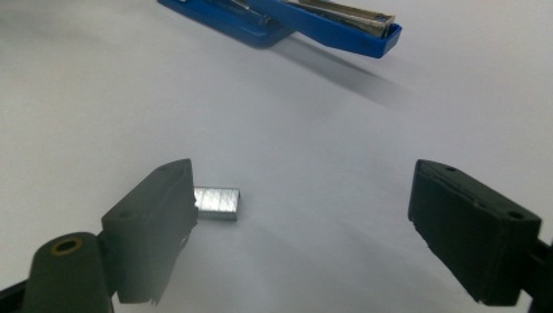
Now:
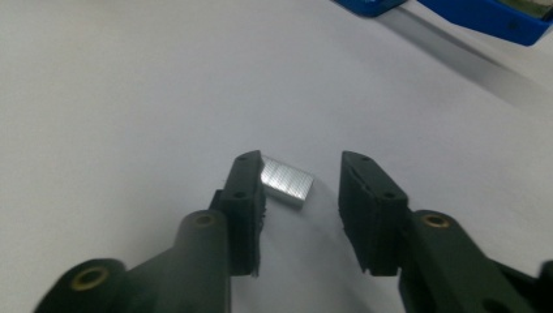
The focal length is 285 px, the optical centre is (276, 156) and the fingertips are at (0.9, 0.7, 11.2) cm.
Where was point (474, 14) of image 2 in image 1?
[337, 38]
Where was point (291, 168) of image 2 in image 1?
[217, 189]
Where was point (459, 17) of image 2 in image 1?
[330, 41]
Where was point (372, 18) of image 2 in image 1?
[267, 49]
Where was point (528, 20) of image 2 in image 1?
[372, 39]
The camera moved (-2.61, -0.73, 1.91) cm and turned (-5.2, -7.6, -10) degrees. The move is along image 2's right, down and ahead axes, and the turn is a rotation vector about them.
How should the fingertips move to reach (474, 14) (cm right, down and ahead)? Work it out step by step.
Match in image 1: (337, 38)
Lens distortion: small
Without the rotation = (337, 38) rotated by (5.2, 7.6, 10) degrees = (405, 18)
Shift in x = 405 - 474 = -69 px
Pixels from centre = 405 - 276 = 129 px
Depth = (focal length * move right - pixels from centre * move ahead) / shift = (285 * (-2.61) - 129 * 1.91) / (-69) = (-743.85 - 246.39) / (-69) = -990.24 / (-69) = 14.4 cm
Right of the camera: about 10.2 cm
Down from the camera: about -7.3 cm
Offset = (right, down, depth) - fingertips = (10.2, -7.3, 14.4) - (0.9, 0.7, 11.2) = (9.3, -8.0, 3.2) cm
Between the fingers? no
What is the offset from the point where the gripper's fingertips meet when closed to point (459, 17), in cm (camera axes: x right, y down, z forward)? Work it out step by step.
Match in image 1: (330, 41)
Lens distortion: small
Without the rotation = (330, 41) rotated by (5.2, 7.6, 10) degrees = (397, 20)
Shift in x = 397 - 459 = -62 px
Pixels from centre = 397 - 276 = 121 px
Depth = (focal length * move right - pixels from centre * move ahead) / shift = (285 * (-2.61) - 121 * 1.91) / (-62) = (-743.85 - 231.11) / (-62) = -974.96 / (-62) = 15.7 cm
Right of the camera: about 10.3 cm
Down from the camera: about -7.7 cm
Offset = (right, down, depth) - fingertips = (10.3, -7.7, 15.7) - (0.9, 0.7, 11.2) = (9.4, -8.4, 4.5) cm
Between the fingers? no
